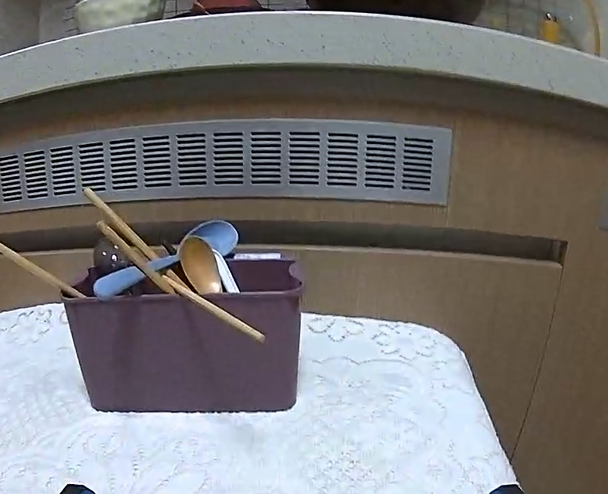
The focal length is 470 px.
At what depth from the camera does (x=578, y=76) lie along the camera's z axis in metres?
0.40

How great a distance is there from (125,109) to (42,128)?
0.10 m

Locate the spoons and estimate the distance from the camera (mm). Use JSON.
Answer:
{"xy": [204, 264], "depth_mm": 375}

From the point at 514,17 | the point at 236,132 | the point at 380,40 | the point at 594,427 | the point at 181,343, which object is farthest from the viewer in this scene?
the point at 514,17

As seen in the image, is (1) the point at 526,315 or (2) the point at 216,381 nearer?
(2) the point at 216,381

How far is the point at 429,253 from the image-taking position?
489 mm

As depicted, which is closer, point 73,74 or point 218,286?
point 218,286

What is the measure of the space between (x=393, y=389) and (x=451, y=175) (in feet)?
0.73

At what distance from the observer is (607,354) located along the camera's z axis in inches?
19.91

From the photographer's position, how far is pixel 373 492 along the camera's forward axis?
0.27 meters

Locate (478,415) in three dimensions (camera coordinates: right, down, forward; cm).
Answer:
(14.7, 13.4, 35.5)

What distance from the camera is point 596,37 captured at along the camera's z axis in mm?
847

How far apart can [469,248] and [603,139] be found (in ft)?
0.68

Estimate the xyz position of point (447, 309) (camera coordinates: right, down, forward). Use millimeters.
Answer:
(158, 65, 501)

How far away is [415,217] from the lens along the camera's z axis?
47.7cm

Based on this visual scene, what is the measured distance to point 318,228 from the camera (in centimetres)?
49.1

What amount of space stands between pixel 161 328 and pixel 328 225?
219mm

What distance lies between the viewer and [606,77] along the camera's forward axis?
0.40 m
